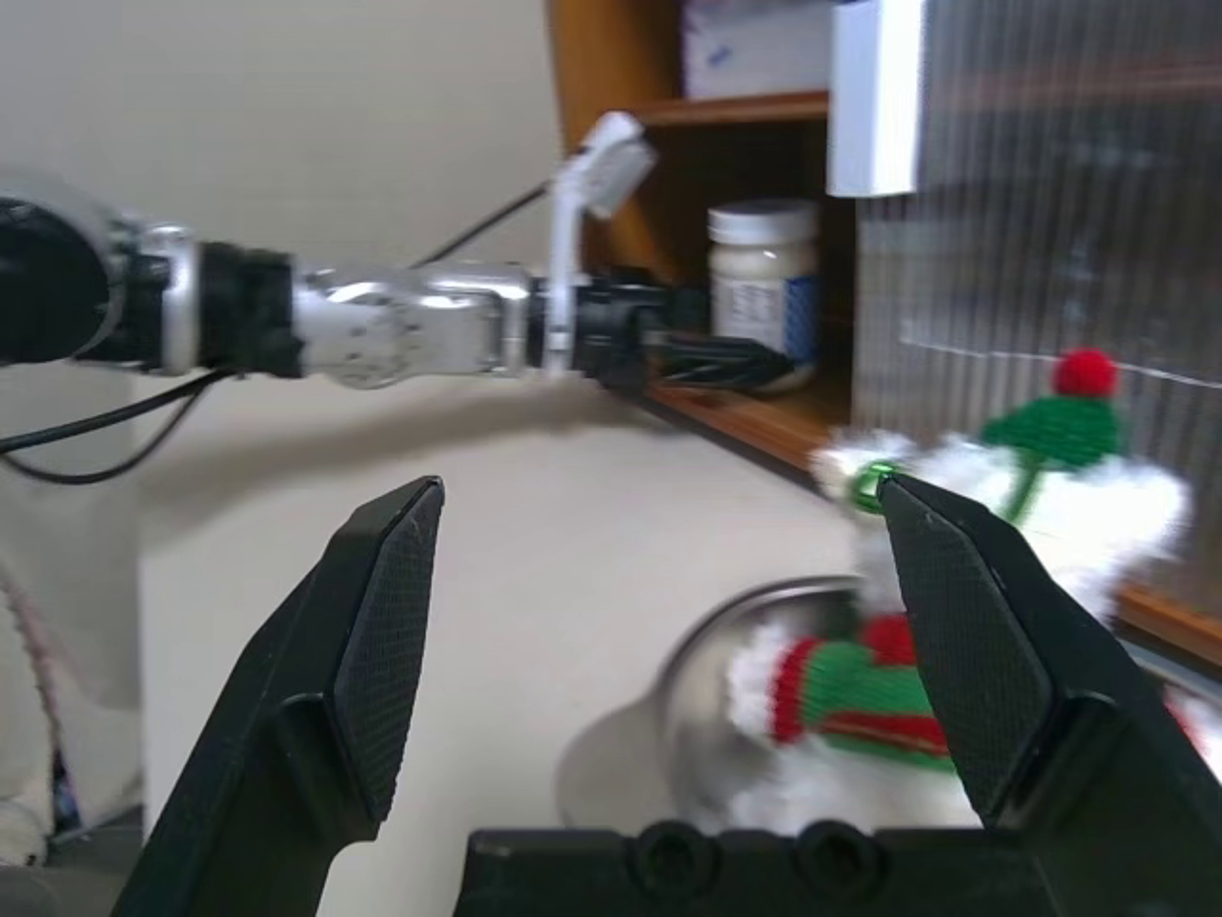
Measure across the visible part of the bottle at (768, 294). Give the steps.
True size ≈ 5.2 cm
Opposite edges: (713, 297), (818, 293)
Size in pixels = √((818 - 713)² + (297 - 293)²) = 105 px
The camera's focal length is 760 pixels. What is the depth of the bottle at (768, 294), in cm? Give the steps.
Depth = focal length × true size / size in pixels = 760 × 5.2 / 105 = 37.6 cm
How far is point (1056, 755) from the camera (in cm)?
6.9
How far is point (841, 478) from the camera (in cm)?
18.8
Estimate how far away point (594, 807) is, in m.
0.164
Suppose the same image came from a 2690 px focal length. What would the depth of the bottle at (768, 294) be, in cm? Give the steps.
Depth = focal length × true size / size in pixels = 2690 × 5.2 / 105 = 133.2 cm
